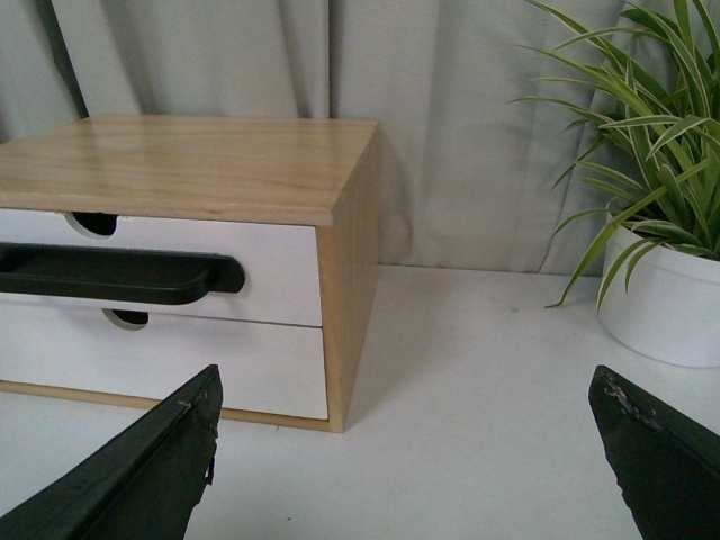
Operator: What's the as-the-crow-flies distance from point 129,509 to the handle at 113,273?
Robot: ~28 centimetres
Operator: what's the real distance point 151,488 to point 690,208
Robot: Estimated: 52 centimetres.
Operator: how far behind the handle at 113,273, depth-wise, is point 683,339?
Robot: Close to 14 centimetres.
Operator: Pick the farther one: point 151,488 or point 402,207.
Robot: Farther: point 402,207
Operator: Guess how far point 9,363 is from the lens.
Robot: 42 centimetres or so.
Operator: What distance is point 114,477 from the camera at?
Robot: Looks like 7 centimetres.
